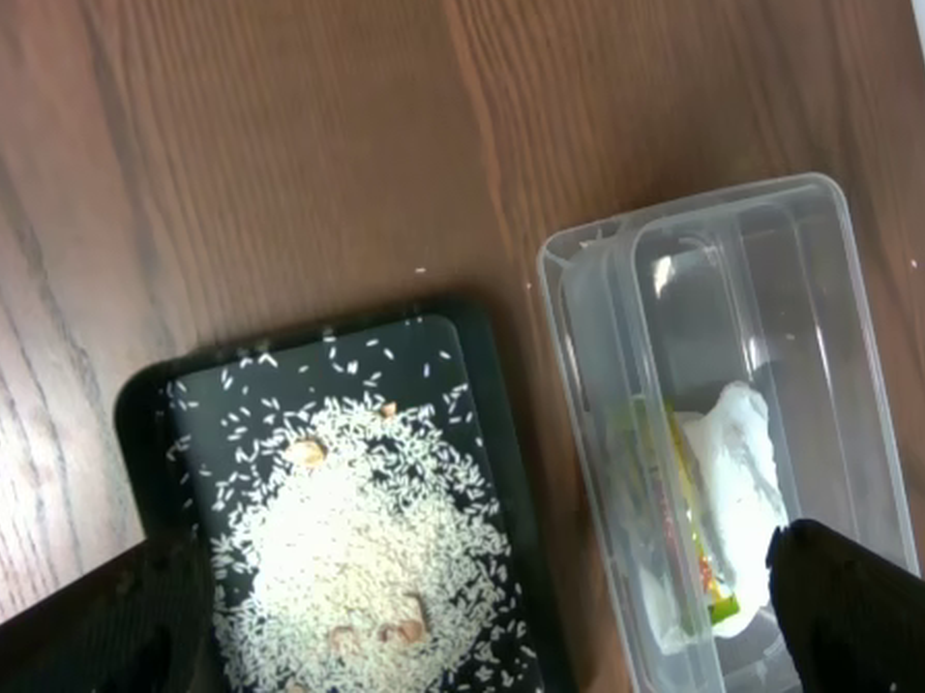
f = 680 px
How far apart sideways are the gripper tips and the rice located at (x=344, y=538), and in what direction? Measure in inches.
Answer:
3.1 inches to the left.
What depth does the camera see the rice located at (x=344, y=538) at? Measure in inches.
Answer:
14.7 inches.
